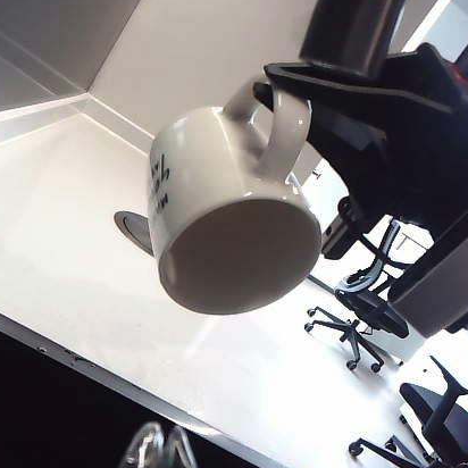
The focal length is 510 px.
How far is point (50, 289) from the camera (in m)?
0.559
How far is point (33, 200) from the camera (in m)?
0.736
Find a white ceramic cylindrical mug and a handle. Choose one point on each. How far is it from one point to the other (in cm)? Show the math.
White ceramic cylindrical mug: at (233, 226), depth ≈ 28.3 cm
Handle: at (291, 110), depth ≈ 25.0 cm
Gap in the image plane ≈ 6.1 cm
Depth gap = 28.3 − 25.0 = 3.3 cm
Distance = √(gap in the image plane² + depth gap²) = √(6.1² + 3.3²) = 6.9 cm
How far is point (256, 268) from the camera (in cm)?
30.5
